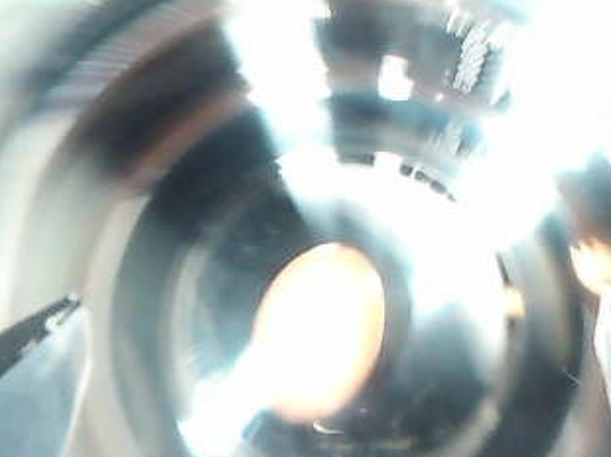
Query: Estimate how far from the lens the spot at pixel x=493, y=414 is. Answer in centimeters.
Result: ~32.7 centimeters
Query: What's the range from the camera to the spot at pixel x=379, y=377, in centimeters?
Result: ~33.9 centimeters
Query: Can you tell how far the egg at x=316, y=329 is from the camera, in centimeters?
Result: ~34.5 centimeters
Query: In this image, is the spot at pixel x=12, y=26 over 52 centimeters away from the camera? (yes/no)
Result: no
